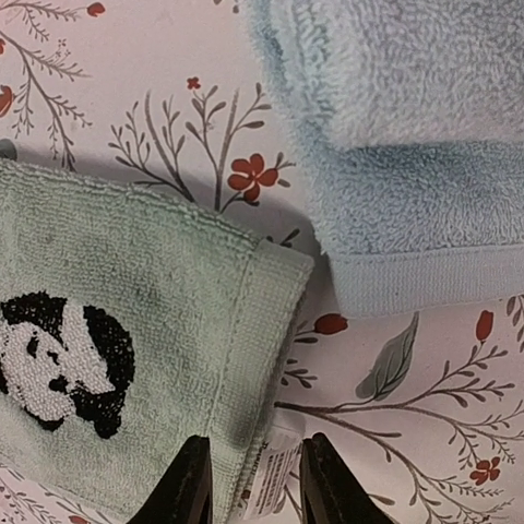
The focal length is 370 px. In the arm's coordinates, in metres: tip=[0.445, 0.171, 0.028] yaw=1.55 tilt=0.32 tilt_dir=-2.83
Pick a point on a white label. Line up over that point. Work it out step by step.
White label: at (272, 468)
Where the gripper would land: (258, 432)
Offset right in the picture ≈ 0.003 m
Offset up in the picture ≈ -0.021 m
Picture right, in the arm's axes = (cos(yaw), sin(yaw)) = (cos(1.55), sin(1.55)) = (0.021, 1.000)
Picture up, in the arm's axes = (-sin(yaw), cos(yaw)) = (-1.000, 0.021)
Move = offset right * picture right + offset up * picture up = 0.003 * (0.021, 1.000) + (-0.021) * (-1.000, 0.021) = (0.021, 0.003) m
New position = tip + move = (0.445, 0.171) + (0.021, 0.003) = (0.466, 0.174) m
Distance to move = sqrt(0.021^2 + 0.003^2) = 0.021 m
Lined up to begin with (within 0.02 m)? 0.021 >= 0.02, so no
